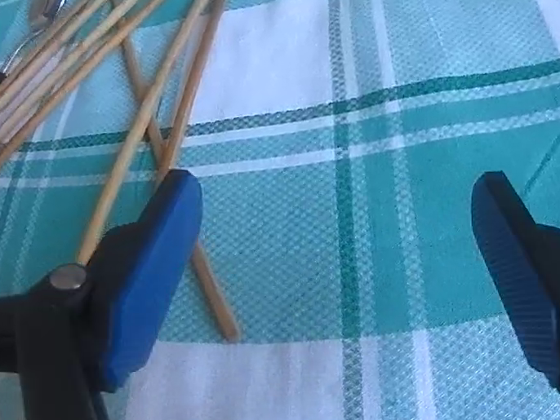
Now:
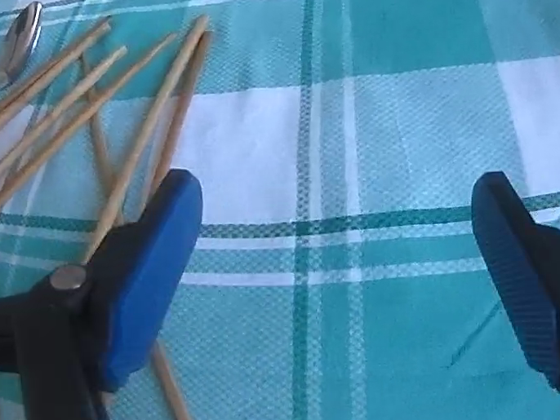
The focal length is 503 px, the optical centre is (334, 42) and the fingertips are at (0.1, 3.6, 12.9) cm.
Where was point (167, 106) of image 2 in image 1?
[197, 24]
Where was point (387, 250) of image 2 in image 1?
[427, 115]
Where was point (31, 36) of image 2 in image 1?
out of view
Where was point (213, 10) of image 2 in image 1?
out of view
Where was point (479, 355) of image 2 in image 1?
[537, 206]
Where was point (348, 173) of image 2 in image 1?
[381, 52]
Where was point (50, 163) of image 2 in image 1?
[81, 88]
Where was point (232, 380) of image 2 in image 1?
[274, 264]
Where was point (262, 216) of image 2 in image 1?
[298, 102]
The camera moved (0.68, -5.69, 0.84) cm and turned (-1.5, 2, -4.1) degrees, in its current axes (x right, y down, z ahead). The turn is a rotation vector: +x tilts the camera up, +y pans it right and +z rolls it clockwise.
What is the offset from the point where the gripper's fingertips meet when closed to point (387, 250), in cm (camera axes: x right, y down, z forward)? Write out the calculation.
Match in image 1: (427, 115)
Lens distortion: too large to triangulate
Estimated depth ≈ 18.8 cm
Right of the camera ≈ 2.1 cm
Down from the camera ≈ 8.3 cm
Offset = (right, down, depth) - fingertips = (2.1, 8.3, 18.8) - (0.1, 3.6, 12.9) = (2.0, 4.7, 5.9) cm
Would closing now pinch that exact spot? no
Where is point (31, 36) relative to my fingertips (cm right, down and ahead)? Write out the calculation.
Match in image 1: out of view, so can't triangulate
Estimated depth ≈ 29.5 cm
Right of the camera ≈ -20.4 cm
Down from the camera ≈ -0.4 cm
Offset = (right, down, depth) - fingertips = (-20.4, -0.4, 29.5) - (0.1, 3.6, 12.9) = (-20.5, -4.0, 16.6) cm
Would closing now pinch that exact spot? no
